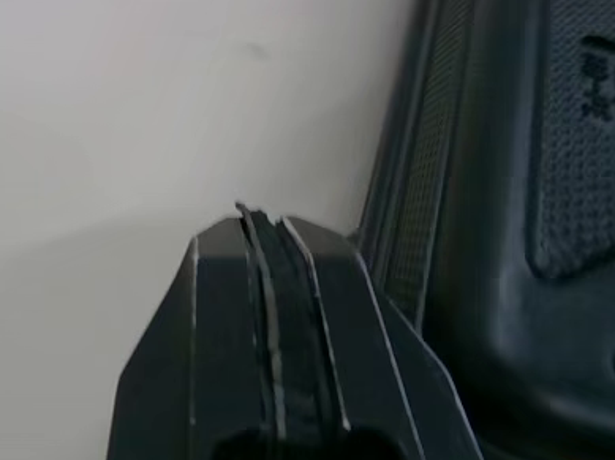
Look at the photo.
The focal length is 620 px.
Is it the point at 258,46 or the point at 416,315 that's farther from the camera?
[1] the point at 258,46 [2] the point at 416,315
1
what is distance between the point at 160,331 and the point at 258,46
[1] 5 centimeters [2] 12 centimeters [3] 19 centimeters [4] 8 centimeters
2
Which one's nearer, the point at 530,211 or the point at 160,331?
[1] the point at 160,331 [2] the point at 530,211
1
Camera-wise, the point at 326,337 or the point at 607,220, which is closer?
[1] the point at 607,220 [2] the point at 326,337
2
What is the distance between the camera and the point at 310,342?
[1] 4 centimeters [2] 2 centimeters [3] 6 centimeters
3
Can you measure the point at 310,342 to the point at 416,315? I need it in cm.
2 centimeters
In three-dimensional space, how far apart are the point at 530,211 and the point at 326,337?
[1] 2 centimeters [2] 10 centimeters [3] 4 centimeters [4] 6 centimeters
3
